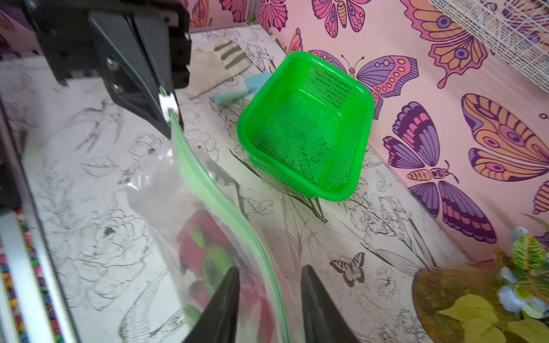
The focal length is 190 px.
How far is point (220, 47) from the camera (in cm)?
58.7
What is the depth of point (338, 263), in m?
0.404
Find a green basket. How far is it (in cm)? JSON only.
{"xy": [304, 125], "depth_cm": 54.9}
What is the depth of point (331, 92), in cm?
57.9
